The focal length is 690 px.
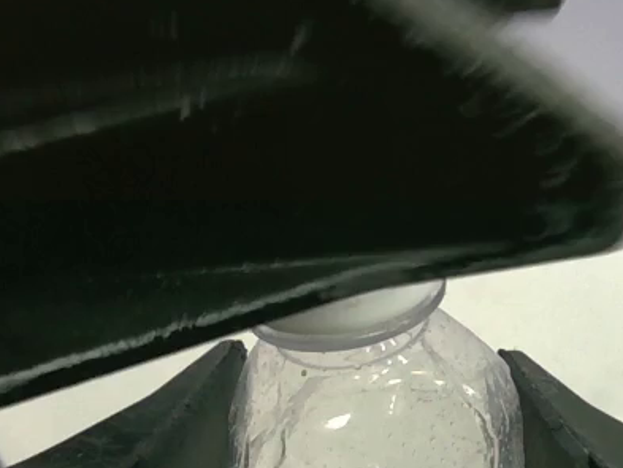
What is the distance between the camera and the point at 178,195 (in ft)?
0.21

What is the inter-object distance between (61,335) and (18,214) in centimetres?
1.4

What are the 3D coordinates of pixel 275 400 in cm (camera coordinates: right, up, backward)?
(-0.5, -2.6, -10.8)

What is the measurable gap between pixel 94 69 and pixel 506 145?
34 millimetres

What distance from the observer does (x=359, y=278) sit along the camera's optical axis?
0.07 meters

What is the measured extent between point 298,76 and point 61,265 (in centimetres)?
3.0

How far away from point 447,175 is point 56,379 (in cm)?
4.6

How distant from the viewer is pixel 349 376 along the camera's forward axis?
0.10 metres

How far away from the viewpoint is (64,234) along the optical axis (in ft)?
0.22

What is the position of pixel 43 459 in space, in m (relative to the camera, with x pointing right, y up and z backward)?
(-0.032, -0.027, -0.085)

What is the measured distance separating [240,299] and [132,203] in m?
0.01

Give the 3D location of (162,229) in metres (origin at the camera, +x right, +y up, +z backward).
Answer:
(-0.013, 0.000, -0.065)

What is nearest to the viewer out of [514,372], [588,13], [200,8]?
[200,8]

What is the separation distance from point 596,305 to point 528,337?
94mm

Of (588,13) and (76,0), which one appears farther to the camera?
(588,13)

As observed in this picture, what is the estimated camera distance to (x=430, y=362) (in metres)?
0.10

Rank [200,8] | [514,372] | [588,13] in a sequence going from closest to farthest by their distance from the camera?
1. [200,8]
2. [514,372]
3. [588,13]

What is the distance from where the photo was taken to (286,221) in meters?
0.06

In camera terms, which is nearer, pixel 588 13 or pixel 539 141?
pixel 539 141

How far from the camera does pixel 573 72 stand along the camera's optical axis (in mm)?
787

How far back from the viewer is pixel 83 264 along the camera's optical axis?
0.07 meters

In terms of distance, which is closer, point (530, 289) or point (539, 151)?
point (539, 151)

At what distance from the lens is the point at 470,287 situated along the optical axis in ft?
2.42
